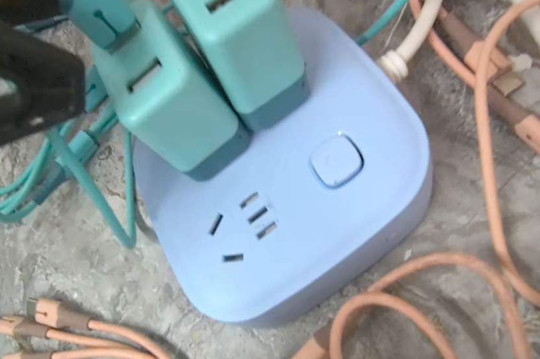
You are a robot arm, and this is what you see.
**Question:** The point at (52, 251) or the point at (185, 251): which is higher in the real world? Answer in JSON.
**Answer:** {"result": "point at (185, 251)"}

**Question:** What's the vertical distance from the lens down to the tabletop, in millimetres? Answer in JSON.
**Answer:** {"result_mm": 161}

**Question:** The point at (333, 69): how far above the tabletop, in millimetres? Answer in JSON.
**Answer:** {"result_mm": 30}

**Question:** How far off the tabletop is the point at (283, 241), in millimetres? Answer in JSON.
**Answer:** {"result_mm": 31}

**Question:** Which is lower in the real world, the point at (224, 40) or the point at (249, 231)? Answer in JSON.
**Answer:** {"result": "point at (249, 231)"}

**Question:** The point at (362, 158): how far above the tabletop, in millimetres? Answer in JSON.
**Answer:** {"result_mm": 29}

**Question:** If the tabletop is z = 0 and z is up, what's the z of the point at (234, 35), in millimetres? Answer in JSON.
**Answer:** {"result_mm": 76}

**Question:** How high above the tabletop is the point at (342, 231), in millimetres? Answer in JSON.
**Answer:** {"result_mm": 30}

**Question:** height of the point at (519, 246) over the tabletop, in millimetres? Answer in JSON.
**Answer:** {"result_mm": 0}

